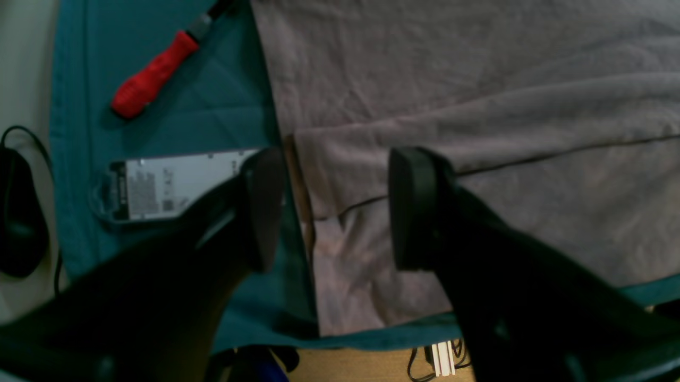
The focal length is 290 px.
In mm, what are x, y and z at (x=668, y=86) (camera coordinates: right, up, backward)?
(229, 76, -199)

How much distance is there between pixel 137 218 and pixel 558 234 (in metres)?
0.306

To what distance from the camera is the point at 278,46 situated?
0.221 meters

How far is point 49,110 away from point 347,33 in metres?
0.231

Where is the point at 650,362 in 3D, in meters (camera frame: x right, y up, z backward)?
(0.044, -0.025, -0.041)

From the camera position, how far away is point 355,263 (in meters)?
0.213

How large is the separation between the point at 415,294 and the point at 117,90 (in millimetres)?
283

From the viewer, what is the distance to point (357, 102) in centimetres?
21.6

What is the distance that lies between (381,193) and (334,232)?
0.044 meters

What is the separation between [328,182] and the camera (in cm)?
21.1

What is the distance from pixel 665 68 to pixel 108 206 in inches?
16.61

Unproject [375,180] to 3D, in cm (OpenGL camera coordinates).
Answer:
(2.2, 1.0, -21.2)

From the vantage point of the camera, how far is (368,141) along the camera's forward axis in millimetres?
213

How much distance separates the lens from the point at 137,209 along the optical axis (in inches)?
8.38

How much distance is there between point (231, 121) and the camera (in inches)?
8.82

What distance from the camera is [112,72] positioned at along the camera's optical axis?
231 millimetres

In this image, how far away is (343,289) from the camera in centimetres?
21.2

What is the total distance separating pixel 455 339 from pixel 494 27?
232 mm
